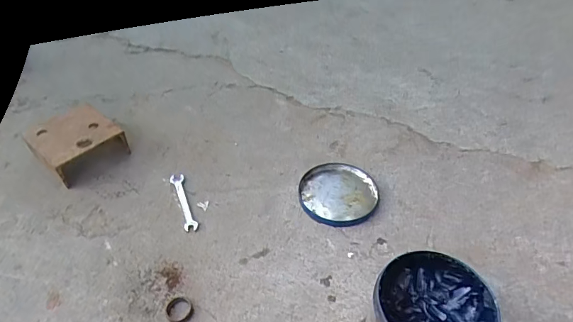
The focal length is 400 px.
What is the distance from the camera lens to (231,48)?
954mm

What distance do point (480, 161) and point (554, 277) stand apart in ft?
0.741

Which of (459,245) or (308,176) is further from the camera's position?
(308,176)

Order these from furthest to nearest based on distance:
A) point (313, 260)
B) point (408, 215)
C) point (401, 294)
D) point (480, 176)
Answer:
point (480, 176)
point (408, 215)
point (313, 260)
point (401, 294)

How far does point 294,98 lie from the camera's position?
80.4 cm

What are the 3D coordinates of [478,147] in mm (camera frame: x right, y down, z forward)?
(339, -23, 707)

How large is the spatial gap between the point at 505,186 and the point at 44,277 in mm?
691

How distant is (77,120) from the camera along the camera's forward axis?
0.686 meters

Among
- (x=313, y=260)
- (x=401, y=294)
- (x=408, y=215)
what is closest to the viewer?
(x=401, y=294)

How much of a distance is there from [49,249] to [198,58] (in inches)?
21.85

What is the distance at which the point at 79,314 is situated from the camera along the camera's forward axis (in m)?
0.488

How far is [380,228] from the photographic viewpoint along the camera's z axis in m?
0.582

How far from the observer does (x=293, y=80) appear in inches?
33.43

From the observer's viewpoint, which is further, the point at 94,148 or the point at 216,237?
the point at 94,148

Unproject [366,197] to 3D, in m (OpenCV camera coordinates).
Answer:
(0.123, 0.056, 0.617)

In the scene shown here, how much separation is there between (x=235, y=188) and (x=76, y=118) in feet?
1.008

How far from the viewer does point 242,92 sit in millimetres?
826

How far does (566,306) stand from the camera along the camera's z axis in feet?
1.616

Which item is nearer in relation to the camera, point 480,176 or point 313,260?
point 313,260

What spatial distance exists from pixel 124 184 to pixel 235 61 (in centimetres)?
41.3

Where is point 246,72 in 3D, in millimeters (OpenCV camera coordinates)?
(-89, -197, 893)

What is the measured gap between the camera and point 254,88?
85.1 centimetres

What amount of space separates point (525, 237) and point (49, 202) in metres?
0.708
